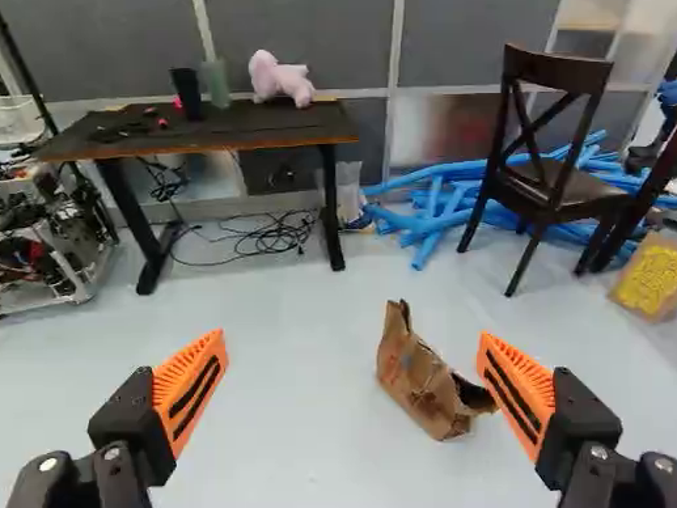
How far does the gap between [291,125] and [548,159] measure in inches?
46.22

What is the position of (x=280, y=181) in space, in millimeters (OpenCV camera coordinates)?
(-338, -427, 1909)

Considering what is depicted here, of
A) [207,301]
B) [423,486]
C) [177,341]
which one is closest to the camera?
[423,486]

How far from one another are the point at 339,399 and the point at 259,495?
1.122ft

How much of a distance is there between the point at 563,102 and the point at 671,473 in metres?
1.189

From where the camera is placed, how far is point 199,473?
86.4 centimetres

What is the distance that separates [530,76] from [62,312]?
2.005 metres

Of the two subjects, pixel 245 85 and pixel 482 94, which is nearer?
pixel 245 85

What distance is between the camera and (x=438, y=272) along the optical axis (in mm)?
1515

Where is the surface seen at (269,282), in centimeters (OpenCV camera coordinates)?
(-32.8, 13.9, 150.3)

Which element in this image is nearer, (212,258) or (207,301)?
(207,301)

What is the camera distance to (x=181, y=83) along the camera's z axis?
3.993ft

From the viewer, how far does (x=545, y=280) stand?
1449 mm

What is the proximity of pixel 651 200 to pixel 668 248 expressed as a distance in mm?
209

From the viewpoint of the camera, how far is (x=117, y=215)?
183.0 cm

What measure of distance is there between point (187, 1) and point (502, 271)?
187.2cm

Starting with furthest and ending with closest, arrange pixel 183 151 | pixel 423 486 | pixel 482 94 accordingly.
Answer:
1. pixel 482 94
2. pixel 183 151
3. pixel 423 486

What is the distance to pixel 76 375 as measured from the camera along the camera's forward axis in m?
1.133

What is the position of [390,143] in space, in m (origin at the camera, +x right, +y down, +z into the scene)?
(0.312, -0.645, 1.866)

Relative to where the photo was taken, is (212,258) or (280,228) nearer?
(212,258)

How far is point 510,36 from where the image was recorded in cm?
162.6

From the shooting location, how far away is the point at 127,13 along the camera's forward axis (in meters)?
1.424

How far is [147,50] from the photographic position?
150.7 cm
